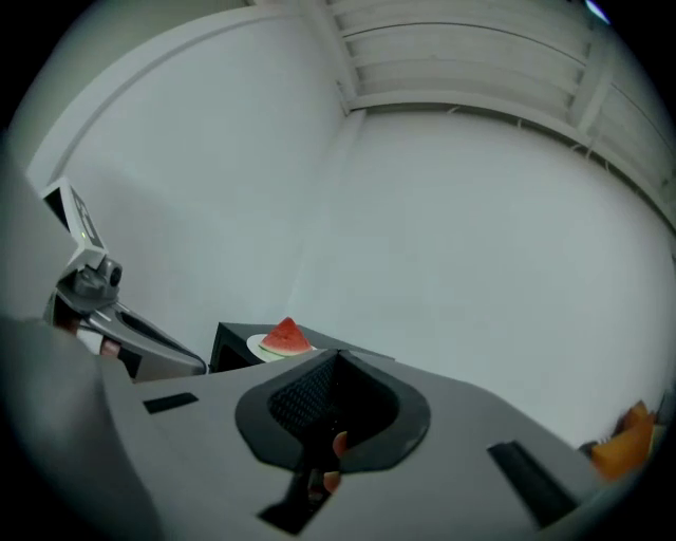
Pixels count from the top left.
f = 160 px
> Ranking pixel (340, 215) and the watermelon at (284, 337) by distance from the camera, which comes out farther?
Pixel (340, 215).
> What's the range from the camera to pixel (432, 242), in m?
0.598 m.
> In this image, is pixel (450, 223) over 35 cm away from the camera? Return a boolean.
True
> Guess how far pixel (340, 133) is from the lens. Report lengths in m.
0.958 m.
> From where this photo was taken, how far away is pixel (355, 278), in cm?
66.5 cm.
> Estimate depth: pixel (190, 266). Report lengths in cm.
43.3 cm.
